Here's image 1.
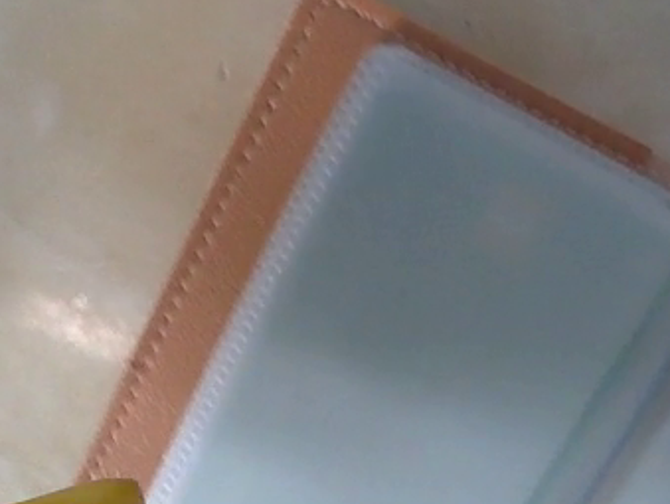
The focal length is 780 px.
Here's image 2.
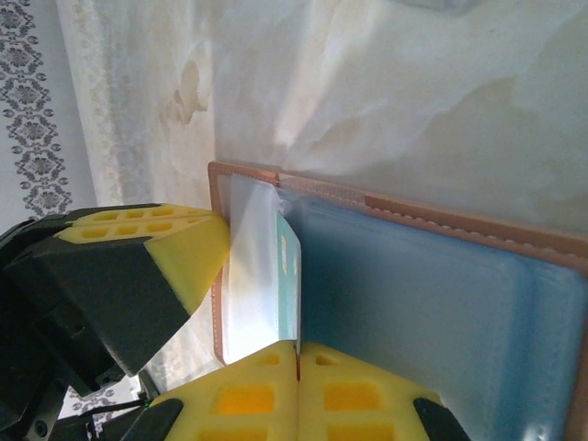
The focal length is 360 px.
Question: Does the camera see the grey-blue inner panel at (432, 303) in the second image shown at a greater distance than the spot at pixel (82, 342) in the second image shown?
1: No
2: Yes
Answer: 1

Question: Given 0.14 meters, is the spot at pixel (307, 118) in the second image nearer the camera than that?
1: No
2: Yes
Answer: 2

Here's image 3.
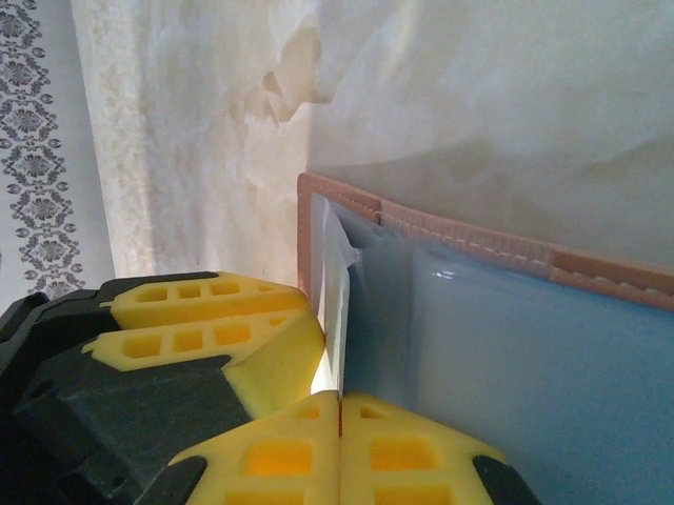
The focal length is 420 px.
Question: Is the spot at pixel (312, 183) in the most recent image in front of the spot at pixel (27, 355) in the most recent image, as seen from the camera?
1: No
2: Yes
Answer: 1

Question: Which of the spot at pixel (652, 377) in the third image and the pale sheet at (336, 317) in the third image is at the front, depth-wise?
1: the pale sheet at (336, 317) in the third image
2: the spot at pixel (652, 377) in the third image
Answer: 2

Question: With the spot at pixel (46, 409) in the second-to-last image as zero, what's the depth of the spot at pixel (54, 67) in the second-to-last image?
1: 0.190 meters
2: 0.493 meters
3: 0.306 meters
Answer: 2

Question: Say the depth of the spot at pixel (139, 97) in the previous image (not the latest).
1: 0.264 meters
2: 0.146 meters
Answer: 1

